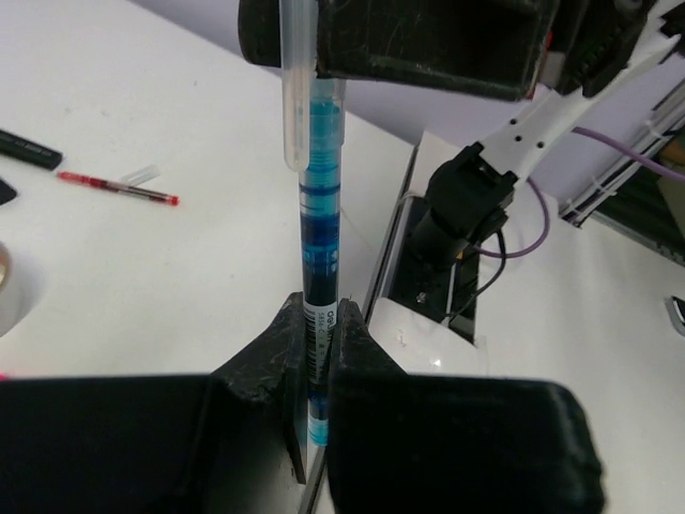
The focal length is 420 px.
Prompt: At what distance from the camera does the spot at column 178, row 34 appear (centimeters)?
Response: 65.7 cm

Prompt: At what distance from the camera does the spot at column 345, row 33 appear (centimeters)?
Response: 7.5 cm

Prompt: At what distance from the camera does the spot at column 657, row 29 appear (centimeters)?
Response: 36.9 cm

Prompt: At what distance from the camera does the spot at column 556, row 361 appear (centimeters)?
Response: 51.4 cm

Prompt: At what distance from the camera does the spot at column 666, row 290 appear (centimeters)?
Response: 72.0 cm

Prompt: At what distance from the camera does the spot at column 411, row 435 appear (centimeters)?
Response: 3.1 cm

